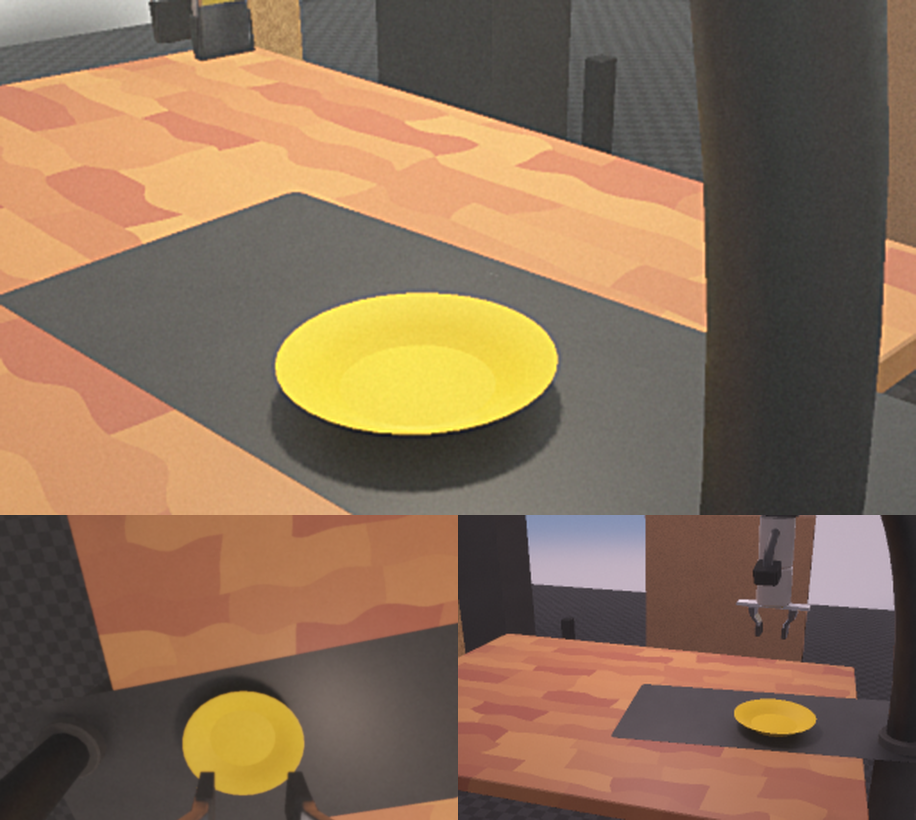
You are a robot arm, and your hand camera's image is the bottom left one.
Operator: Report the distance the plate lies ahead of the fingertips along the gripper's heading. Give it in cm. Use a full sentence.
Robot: Moving straight along its axis, the tool tip reaches the level of the plate after 21.7 cm.
